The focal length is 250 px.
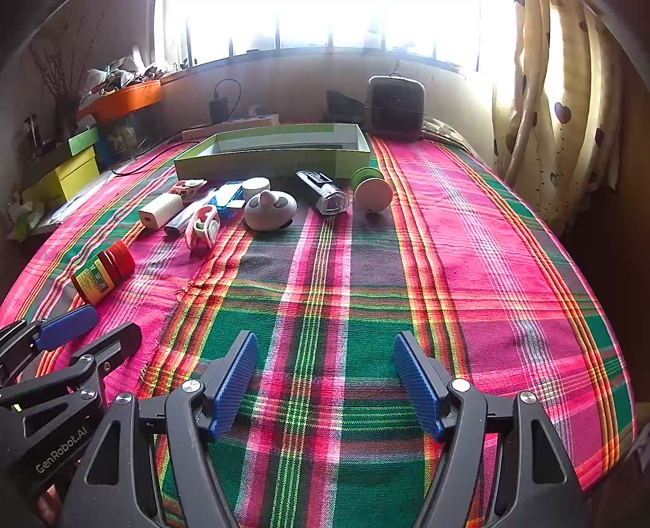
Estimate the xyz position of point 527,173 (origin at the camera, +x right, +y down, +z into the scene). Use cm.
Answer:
(47.4, -22.9, 40.0)

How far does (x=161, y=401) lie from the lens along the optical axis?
0.066 meters

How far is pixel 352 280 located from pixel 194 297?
103 millimetres

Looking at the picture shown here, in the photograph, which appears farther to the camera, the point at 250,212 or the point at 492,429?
the point at 250,212

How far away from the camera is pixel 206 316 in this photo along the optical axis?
0.136 m

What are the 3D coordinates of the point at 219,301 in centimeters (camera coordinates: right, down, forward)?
(-6.4, 1.8, 14.5)

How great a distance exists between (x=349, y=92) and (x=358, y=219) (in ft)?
1.760

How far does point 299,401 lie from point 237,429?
32 mm

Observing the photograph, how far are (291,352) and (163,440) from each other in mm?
82

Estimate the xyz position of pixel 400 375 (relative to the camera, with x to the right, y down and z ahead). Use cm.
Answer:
(3.6, 4.8, 10.5)

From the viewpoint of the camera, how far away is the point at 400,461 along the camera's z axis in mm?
80

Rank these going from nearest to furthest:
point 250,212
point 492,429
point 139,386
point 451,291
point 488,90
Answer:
1. point 492,429
2. point 139,386
3. point 451,291
4. point 250,212
5. point 488,90

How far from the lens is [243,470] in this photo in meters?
0.077

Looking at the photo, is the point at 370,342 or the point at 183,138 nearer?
the point at 370,342

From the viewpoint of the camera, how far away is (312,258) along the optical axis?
0.173 meters

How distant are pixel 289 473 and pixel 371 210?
7.98 inches

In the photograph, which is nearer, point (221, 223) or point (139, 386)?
point (139, 386)

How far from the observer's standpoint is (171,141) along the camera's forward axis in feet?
1.778

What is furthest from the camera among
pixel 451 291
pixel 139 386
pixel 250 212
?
pixel 250 212

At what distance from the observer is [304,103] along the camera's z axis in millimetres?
564

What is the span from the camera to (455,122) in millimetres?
537

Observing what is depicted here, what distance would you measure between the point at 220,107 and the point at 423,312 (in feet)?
2.134

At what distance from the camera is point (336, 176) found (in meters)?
0.272
